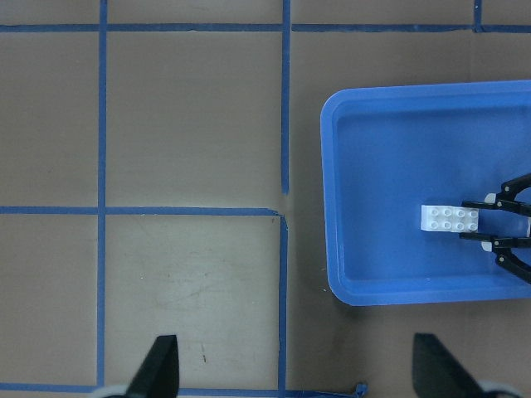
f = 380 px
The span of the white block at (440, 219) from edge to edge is 0.032 meters.
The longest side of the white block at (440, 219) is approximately 0.068 meters.
